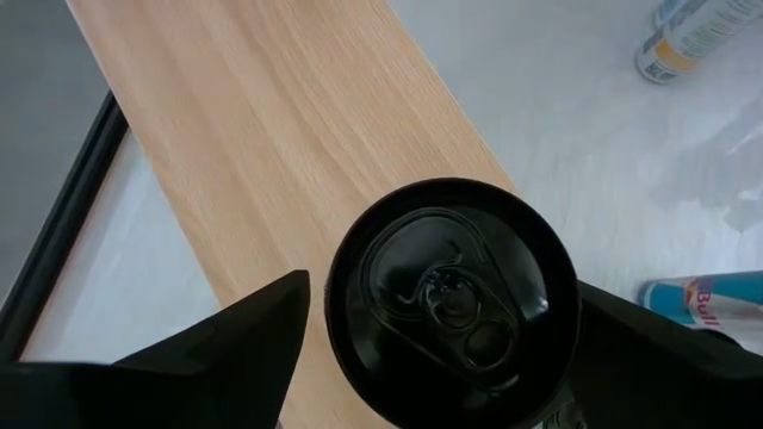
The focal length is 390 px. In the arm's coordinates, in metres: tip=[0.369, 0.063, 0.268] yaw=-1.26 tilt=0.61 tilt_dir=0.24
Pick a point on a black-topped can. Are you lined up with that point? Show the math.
Black-topped can: at (453, 297)
Spot straight below the gripper: (420, 286)
Offset right in the image ≈ 0.005 m
Offset up in the image ≈ -0.004 m
Image right, in the arm's axes = (cos(yaw), sin(yaw)) = (cos(-1.26), sin(-1.26)) = (0.306, -0.952)
Image up, in the arm's axes = (-sin(yaw), cos(yaw)) = (0.952, 0.306)
Move = offset right × image right + offset up × image up = 0.005 × (0.306, -0.952) + (-0.004) × (0.952, 0.306) = (-0.002, -0.006) m
Goal = tip + move = (0.369, 0.063) + (-0.002, -0.006) = (0.367, 0.057) m
Length of the move = √((-0.002)² + (-0.006)²) = 0.006 m
Lined up (within 0.02 m)? 0.006 < 0.02, so yes
